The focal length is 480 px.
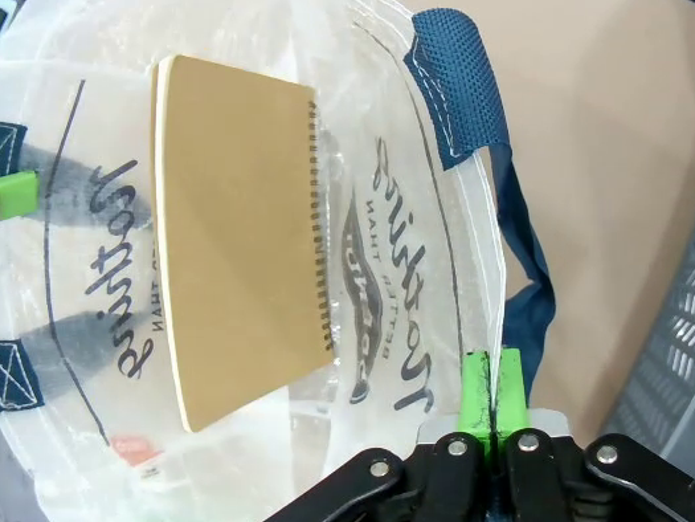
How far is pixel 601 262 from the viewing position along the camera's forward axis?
354 mm

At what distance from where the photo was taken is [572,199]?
13.93 inches

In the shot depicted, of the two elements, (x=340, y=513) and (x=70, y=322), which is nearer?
(x=340, y=513)

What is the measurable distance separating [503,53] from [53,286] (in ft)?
1.218

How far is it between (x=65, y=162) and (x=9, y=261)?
6.6 centimetres

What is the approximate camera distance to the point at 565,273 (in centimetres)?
35.7

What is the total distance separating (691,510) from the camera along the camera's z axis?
0.063 metres

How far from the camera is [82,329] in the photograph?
0.269 m

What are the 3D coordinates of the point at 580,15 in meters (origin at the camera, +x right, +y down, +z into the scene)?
(0.198, -0.214, 0.341)

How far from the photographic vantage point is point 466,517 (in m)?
0.077

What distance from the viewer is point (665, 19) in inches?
12.90

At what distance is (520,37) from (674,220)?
204 millimetres

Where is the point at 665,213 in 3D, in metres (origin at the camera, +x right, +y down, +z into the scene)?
(0.270, -0.042, 0.344)

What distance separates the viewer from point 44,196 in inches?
9.31

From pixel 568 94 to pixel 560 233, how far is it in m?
0.117

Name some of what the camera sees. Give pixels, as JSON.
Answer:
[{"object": "notebook", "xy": [242, 236]}]

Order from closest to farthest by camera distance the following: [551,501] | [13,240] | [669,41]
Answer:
[551,501] → [13,240] → [669,41]

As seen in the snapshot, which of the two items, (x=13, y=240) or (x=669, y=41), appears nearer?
(x=13, y=240)
